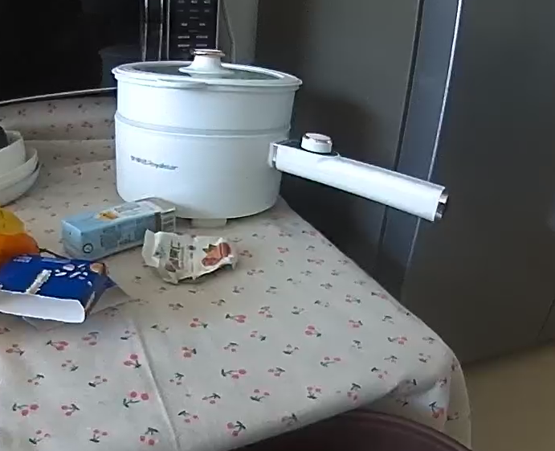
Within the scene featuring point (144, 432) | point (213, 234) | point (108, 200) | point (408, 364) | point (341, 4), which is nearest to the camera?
point (144, 432)

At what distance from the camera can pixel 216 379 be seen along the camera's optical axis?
1.119ft

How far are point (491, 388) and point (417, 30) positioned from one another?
2.038ft

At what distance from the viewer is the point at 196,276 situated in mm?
469

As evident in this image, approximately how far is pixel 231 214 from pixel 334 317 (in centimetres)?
20.9

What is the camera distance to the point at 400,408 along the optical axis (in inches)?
15.11

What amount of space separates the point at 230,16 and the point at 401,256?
0.665 meters

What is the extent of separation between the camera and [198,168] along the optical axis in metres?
0.554

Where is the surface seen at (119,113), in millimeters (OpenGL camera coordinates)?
(-190, 144, -581)

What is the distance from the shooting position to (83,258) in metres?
0.469

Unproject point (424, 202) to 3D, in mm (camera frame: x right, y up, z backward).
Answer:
(156, 29, -515)

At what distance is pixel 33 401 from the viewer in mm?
293

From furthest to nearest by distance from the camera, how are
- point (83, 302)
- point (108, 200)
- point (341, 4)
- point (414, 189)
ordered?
point (341, 4)
point (108, 200)
point (414, 189)
point (83, 302)

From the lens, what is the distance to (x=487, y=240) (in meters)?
0.679

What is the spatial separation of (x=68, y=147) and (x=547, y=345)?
102.2cm

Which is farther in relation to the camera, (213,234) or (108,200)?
(108,200)

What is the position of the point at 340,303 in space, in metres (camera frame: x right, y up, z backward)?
(0.061, -0.073, -0.464)

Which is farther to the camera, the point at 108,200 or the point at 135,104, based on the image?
the point at 108,200

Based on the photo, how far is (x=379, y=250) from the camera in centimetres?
70.0

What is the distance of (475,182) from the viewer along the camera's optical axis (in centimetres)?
61.5

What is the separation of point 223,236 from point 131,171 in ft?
0.457

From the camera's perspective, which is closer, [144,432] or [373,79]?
[144,432]

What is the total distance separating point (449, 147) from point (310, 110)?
324mm
